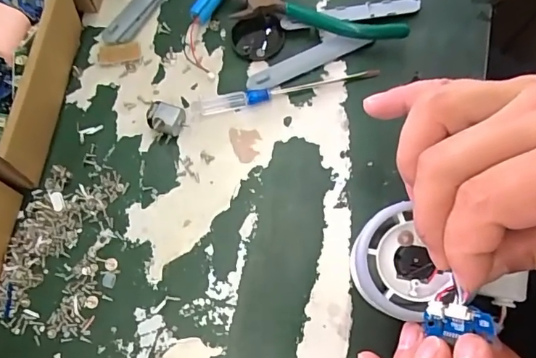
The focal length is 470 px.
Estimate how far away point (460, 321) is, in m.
0.20
